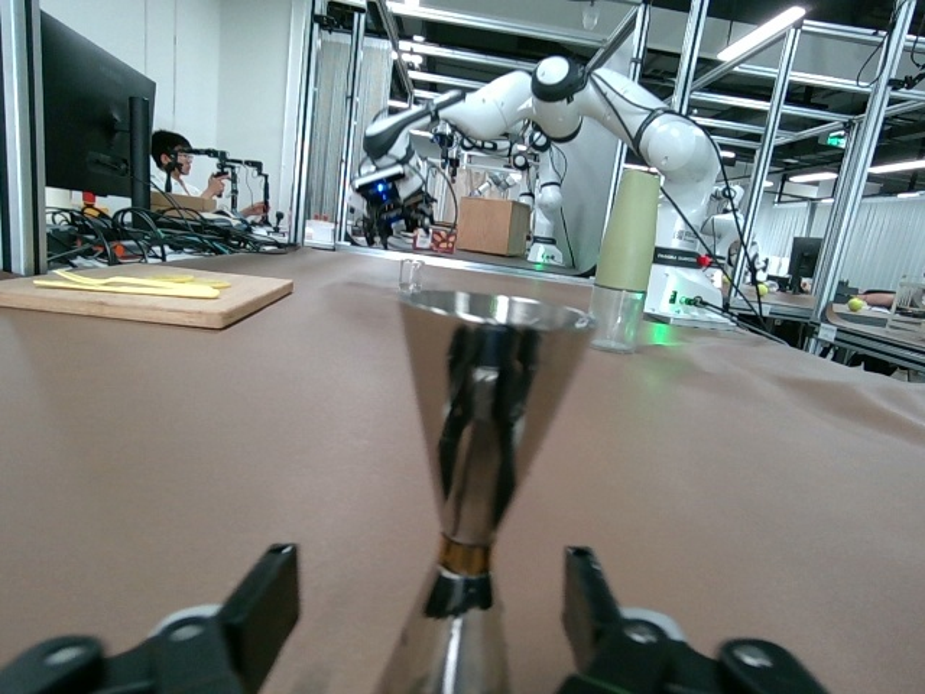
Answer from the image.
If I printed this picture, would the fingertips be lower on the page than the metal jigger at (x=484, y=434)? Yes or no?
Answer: yes
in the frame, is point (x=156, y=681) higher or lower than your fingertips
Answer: lower
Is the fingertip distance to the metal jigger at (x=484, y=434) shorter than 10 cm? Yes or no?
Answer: yes
